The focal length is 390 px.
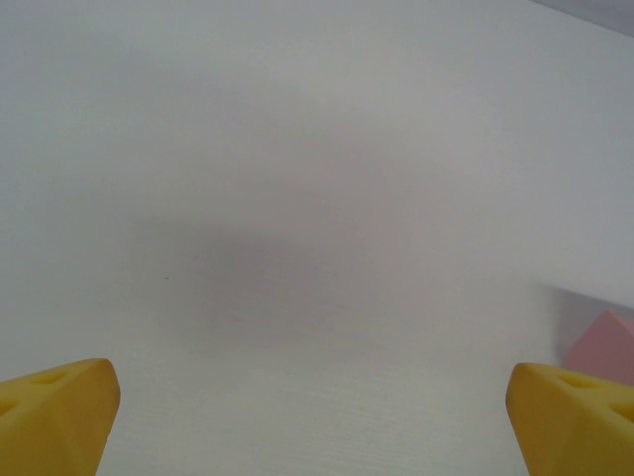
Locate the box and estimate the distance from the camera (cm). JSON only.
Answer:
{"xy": [604, 344], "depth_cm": 22.0}

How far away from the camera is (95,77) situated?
253mm

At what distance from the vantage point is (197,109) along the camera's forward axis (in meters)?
0.261

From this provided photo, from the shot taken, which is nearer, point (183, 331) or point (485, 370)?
point (183, 331)

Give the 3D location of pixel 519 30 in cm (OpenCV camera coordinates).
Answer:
(20.2, -20.3, 37.6)

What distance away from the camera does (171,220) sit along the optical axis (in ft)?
0.747

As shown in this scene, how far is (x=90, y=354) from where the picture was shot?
19.1 cm

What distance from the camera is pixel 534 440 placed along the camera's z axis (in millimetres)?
84

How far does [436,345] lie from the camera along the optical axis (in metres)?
0.233

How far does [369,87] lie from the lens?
0.304 m

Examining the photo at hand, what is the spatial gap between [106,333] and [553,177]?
334 millimetres

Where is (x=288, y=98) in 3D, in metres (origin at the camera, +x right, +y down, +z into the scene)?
(-0.018, -0.101, 0.282)

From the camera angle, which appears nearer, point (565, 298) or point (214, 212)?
point (214, 212)

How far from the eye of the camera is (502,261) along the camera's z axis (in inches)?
10.54

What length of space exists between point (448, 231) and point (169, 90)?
0.213 metres

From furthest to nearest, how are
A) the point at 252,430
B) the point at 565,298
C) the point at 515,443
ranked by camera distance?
1. the point at 565,298
2. the point at 515,443
3. the point at 252,430

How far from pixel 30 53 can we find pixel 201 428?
0.842 feet

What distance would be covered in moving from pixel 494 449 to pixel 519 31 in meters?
0.371
